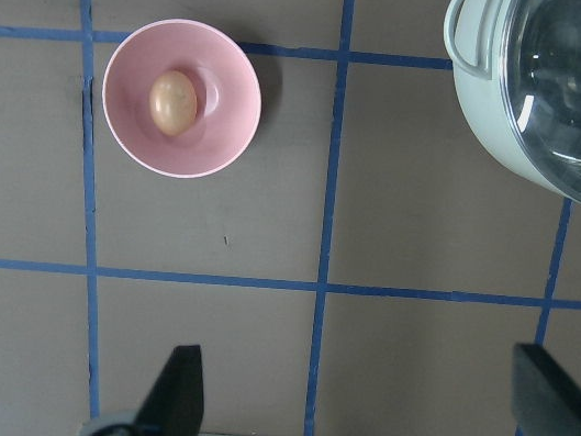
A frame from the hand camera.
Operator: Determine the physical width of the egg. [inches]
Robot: That'd be about 1.7in.
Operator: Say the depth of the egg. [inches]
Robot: It's about 17.8in away.
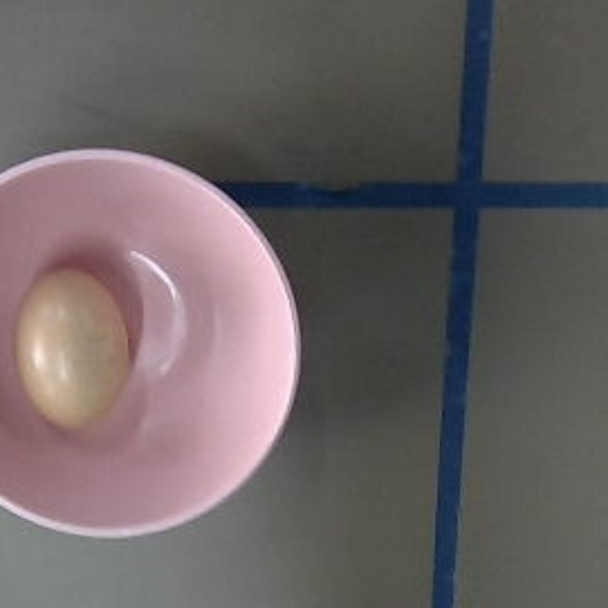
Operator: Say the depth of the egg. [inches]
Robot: It's about 14.7in away.
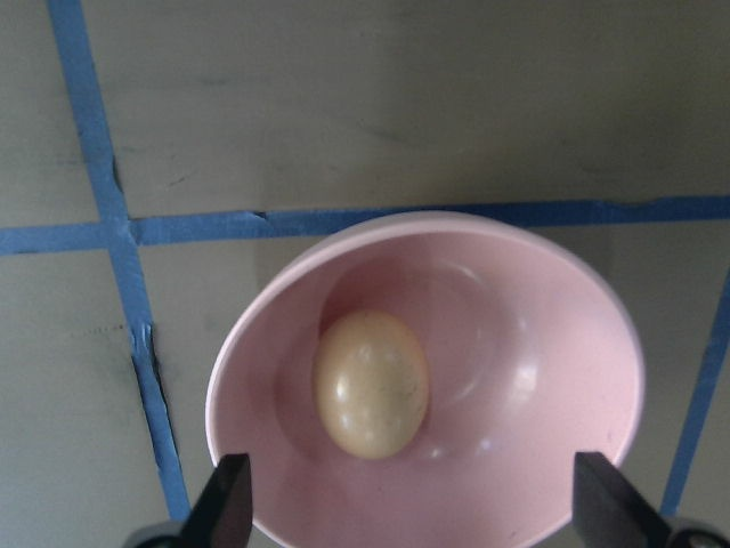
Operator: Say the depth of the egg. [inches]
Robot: It's about 7.1in away.
